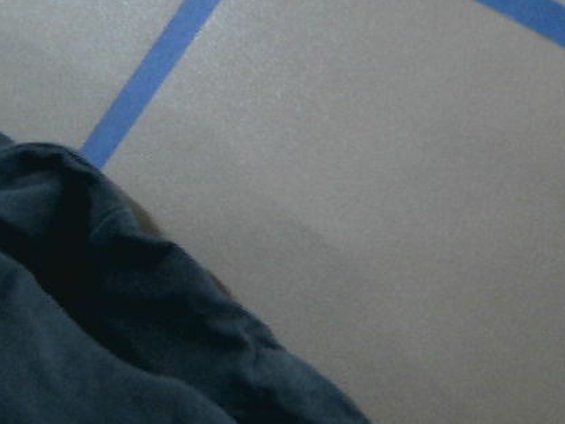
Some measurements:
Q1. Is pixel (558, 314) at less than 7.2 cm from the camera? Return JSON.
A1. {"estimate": false}

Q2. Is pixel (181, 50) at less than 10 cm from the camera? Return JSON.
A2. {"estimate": false}

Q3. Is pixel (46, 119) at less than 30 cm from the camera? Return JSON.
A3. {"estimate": true}

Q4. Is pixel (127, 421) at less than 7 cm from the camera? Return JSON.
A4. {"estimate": false}

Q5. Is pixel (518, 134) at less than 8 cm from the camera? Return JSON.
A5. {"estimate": false}

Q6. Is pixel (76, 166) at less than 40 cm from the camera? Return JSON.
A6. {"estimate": true}

